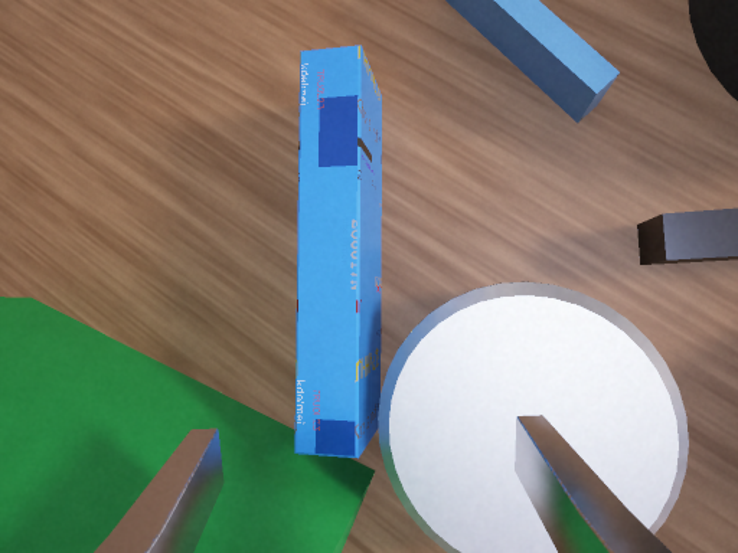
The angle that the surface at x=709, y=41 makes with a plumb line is 0 degrees.
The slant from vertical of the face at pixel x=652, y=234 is 0 degrees.
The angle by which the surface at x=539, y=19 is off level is 0 degrees.
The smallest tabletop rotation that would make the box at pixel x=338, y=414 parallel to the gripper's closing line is 87 degrees.
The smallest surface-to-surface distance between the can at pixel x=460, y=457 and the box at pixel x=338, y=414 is 0.4 cm.
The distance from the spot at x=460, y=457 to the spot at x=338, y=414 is 3.7 cm.
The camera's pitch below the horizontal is 78 degrees.
